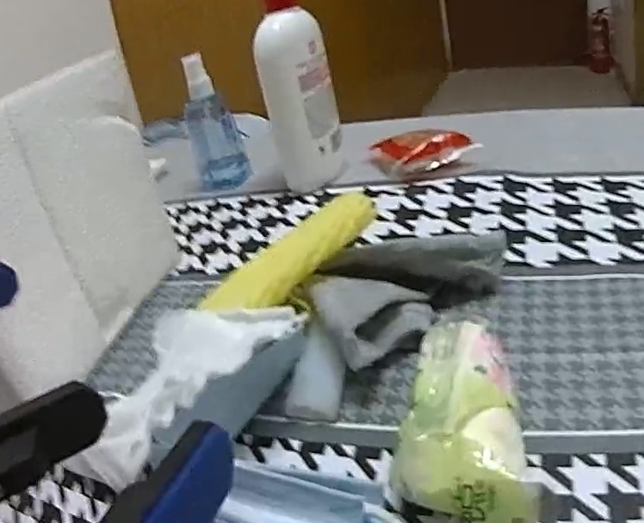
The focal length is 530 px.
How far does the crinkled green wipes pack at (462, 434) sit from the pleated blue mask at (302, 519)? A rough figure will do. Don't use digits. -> Six centimetres.
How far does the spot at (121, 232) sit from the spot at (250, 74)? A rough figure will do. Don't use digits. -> One hundred thirty centimetres.
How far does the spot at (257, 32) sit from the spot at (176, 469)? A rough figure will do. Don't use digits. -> Thirty-five centimetres.
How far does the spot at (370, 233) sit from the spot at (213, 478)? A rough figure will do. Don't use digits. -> Twenty-six centimetres.
